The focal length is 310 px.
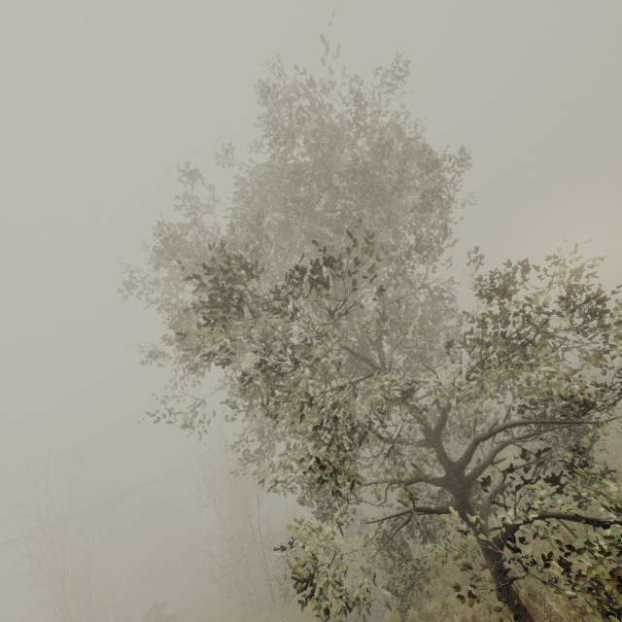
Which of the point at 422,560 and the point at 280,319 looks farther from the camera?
the point at 422,560

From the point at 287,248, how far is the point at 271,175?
214 cm

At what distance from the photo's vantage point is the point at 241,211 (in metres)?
10.1

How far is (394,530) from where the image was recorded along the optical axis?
12.0 metres

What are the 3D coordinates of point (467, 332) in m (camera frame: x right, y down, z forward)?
(3.74, 0.52, 7.41)

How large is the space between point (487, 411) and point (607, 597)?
246 inches

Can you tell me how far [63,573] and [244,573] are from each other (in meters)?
15.5

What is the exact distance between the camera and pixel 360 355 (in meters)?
8.08

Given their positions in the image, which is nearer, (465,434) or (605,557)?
(605,557)

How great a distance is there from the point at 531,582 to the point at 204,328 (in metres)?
11.4

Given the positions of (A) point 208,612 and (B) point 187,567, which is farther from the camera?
(B) point 187,567

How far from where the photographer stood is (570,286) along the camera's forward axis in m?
6.48

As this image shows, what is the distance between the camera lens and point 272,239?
12141 millimetres

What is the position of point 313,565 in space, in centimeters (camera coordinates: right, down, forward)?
(4, 421, 515)

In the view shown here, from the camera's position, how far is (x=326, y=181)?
802 centimetres

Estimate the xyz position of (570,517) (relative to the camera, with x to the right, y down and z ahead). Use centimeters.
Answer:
(484, 385, 579)

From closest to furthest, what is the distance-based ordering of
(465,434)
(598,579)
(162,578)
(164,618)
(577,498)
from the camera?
1. (598,579)
2. (577,498)
3. (465,434)
4. (164,618)
5. (162,578)

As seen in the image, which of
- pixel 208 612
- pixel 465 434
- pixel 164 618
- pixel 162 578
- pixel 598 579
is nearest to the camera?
pixel 598 579

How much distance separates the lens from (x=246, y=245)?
710cm

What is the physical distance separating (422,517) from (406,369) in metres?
5.19

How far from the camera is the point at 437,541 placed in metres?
10.2
